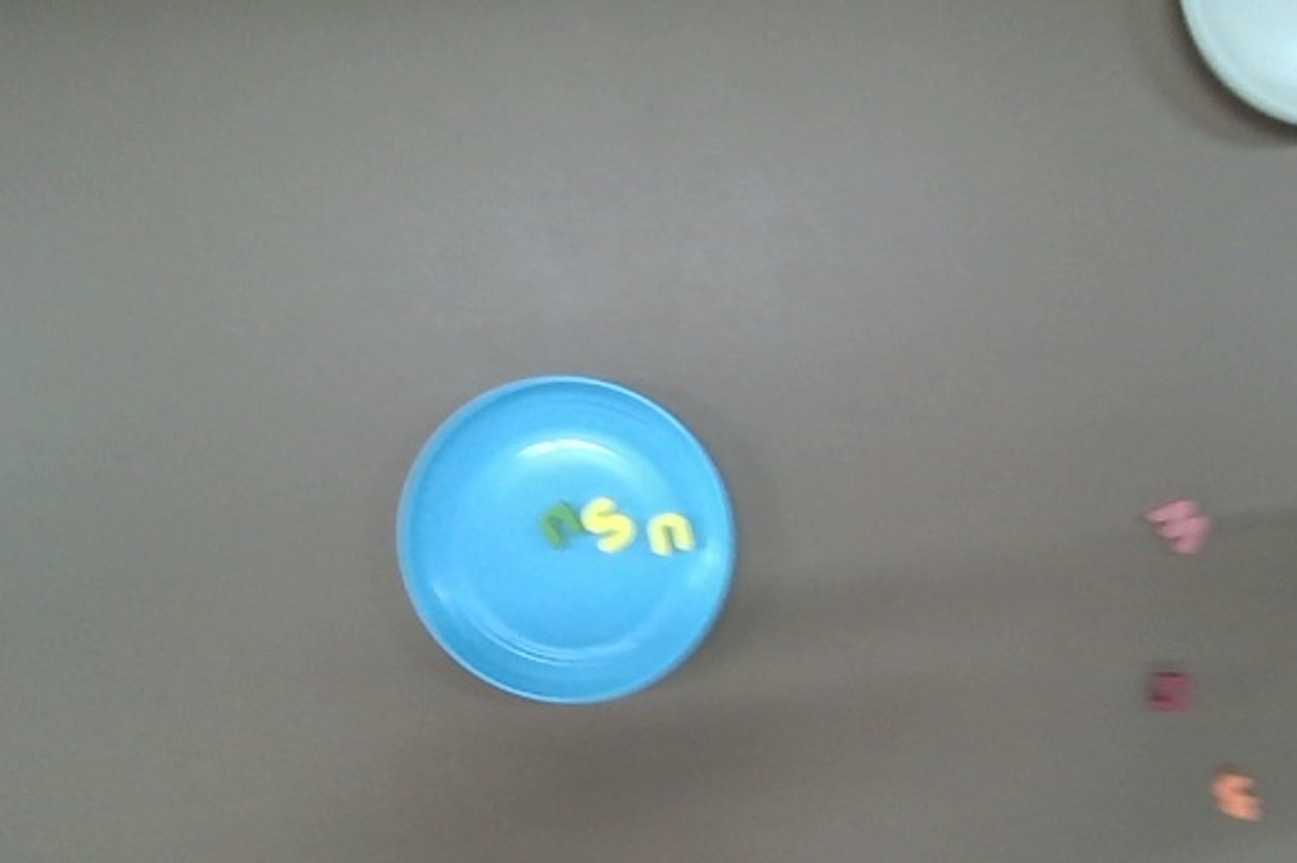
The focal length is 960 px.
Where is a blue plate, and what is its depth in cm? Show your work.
Location: (569, 526)
Edges: (448, 422), (684, 658)
Apparent span = √((684 - 448)² + (658 - 422)²) = 334 px
Real span ≈ 20.0 cm
Depth = focal length × real span / apparent span = 960 × 20.0 / 334 = 57.5 cm
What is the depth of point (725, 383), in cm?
58.8
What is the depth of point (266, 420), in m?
0.583
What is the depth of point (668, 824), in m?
0.629
